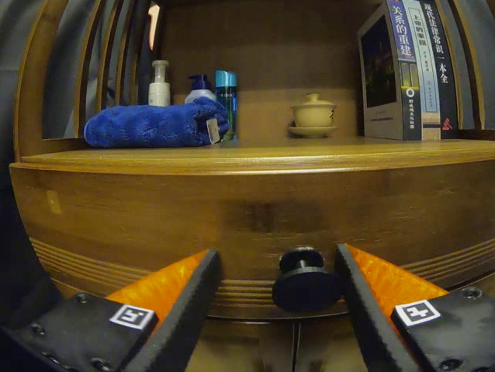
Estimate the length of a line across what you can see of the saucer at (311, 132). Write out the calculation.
Real span ≈ 8.1 cm
Opposite edges: (290, 131), (331, 132)
Span in the image = √((331 − 290)² + (132 − 131)²) = 41 px
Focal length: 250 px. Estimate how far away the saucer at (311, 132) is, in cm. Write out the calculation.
Depth = focal length × real span ÷ span in the image = 250 × 8.1 ÷ 41 = 49.4 cm
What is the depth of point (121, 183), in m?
0.149
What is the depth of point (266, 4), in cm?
54.8
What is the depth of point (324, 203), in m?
0.152
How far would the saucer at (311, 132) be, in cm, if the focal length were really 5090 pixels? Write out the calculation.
Depth = focal length × real span ÷ span in the image = 5090 × 8.1 ÷ 41 = 1005.6 cm
